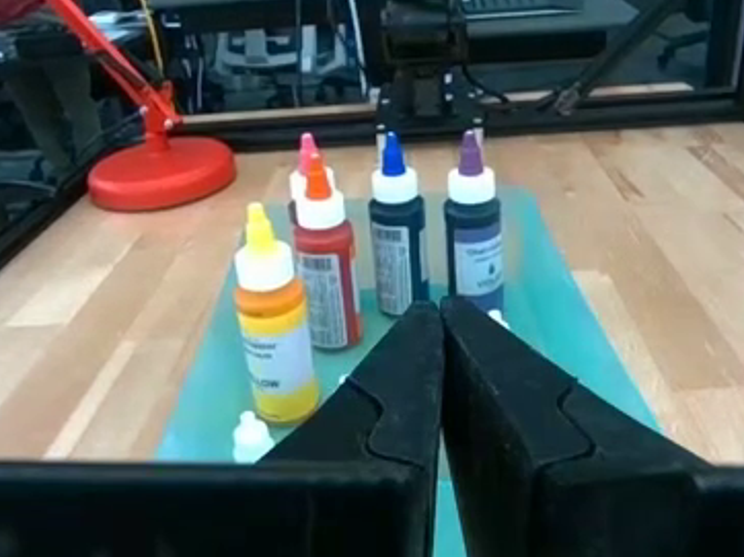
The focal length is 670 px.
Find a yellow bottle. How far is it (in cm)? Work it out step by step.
Position in the image: (268, 294)
Edge pixels: (239, 318), (304, 307)
Size in the image = √((304 − 239)² + (318 − 307)²) = 66 px
Actual size ≈ 3.3 cm
Depth = focal length × actual size ÷ size in the image = 670 × 3.3 ÷ 66 = 33.5 cm
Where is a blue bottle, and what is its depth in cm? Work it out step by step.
Position in the image: (397, 208)
Edge pixels: (370, 225), (423, 222)
Size in the image = √((423 − 370)² + (225 − 222)²) = 53 px
Actual size ≈ 3.4 cm
Depth = focal length × actual size ÷ size in the image = 670 × 3.4 ÷ 53 = 43.0 cm
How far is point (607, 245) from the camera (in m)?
0.499
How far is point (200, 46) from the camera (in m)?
1.062
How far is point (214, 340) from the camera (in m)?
0.428
